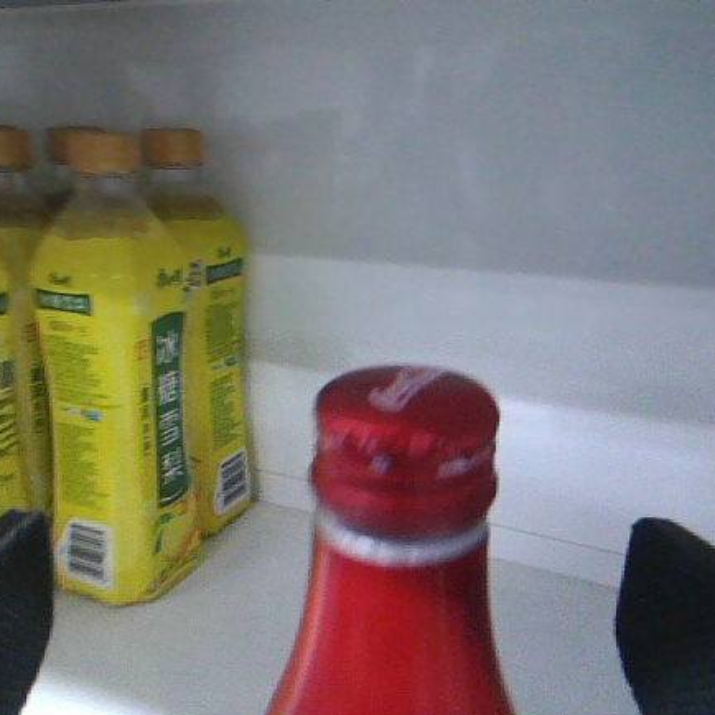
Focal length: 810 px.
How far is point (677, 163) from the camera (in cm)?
35.3
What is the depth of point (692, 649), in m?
0.10
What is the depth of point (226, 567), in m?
0.44
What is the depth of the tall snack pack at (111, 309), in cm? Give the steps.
Physical span ≈ 22.1 cm
Opposite edges: (103, 131), (126, 604)
Apparent span = sqrt((126 - 103)^2 + (604 - 131)^2) = 474 px
Distance = focal length * physical span / apparent span = 810 * 22.1 / 474 = 37.8 cm
